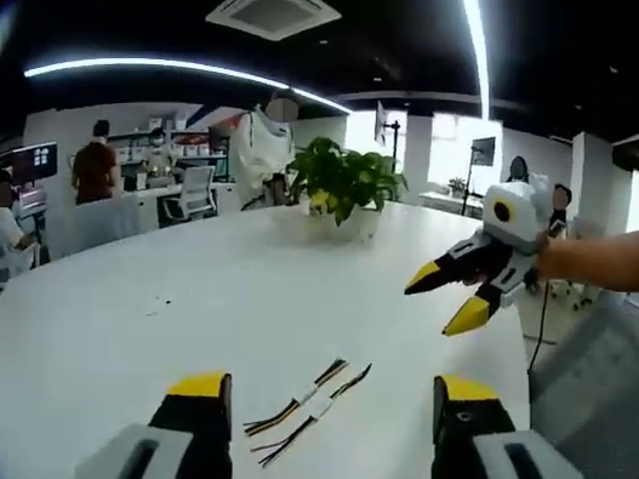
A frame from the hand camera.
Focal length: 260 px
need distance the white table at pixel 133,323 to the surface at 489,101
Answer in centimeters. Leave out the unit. 535.1
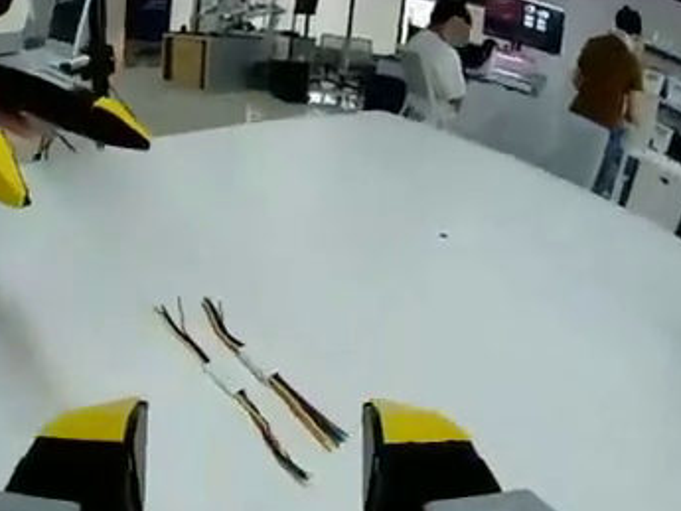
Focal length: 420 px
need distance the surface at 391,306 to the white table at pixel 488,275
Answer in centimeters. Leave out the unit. 14.8
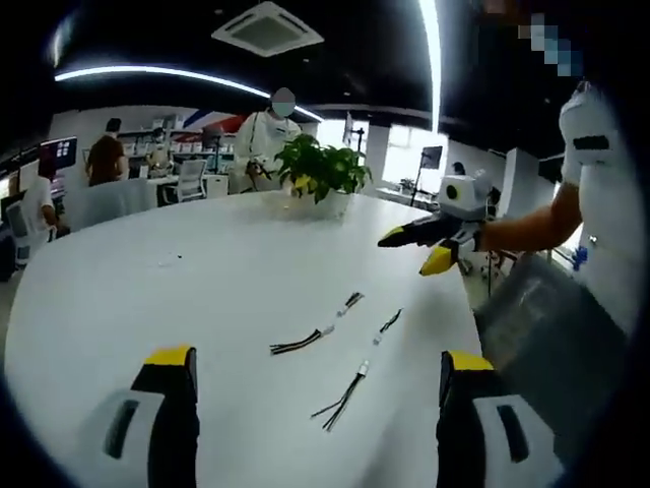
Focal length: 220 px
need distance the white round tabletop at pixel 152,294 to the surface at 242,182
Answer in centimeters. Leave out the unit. 124.6
